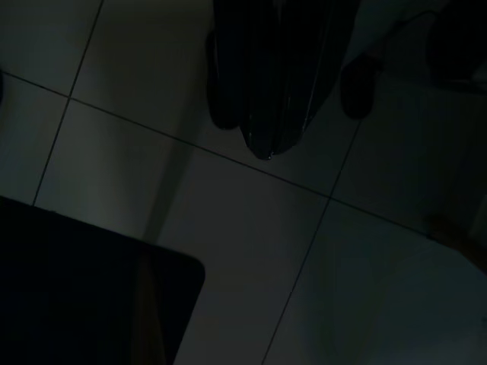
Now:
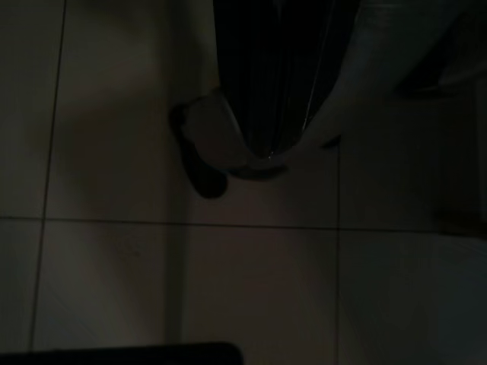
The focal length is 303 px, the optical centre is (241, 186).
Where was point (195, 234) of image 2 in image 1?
[197, 156]
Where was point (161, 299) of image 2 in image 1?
[151, 202]
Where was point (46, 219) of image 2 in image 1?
[71, 98]
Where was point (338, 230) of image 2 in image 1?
[328, 198]
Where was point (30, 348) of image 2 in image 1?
[34, 203]
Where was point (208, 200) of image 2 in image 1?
[218, 129]
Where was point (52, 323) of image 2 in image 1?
[55, 189]
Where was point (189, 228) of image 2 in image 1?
[194, 149]
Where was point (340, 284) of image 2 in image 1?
[312, 247]
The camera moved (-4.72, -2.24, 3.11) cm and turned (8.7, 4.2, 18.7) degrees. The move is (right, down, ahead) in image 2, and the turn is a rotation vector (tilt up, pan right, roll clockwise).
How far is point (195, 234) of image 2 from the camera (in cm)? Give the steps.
Match in image 1: (197, 156)
Lens distortion: small
With the camera's turn undone = (197, 156) rotated by (-8.7, -4.2, -18.7) degrees = (174, 221)
Disparity in x = 174 - 195 = -21 px
Pixels from centre = 174 - 241 = -67 px
Depth = (focal length * move right - pixels from centre * move ahead) / disparity = (303 * (-4.72) - (-67) * 3.11) / (-21) = (-1430.16 - (-208.37)) / (-21) = -1221.79 / (-21) = 58.2 cm
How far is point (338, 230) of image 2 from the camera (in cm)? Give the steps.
Match in image 1: (328, 198)
Lens distortion: small
With the camera's turn undone = (328, 198) rotated by (-8.7, -4.2, -18.7) degrees = (312, 218)
Disparity in x = 312 - 338 = -26 px
Pixels from centre = 312 - 241 = 71 px
Depth = (focal length * move right - pixels from centre * move ahead) / disparity = (303 * (-4.72) - 71 * 3.11) / (-26) = (-1430.16 - 220.81) / (-26) = -1650.97 / (-26) = 63.5 cm
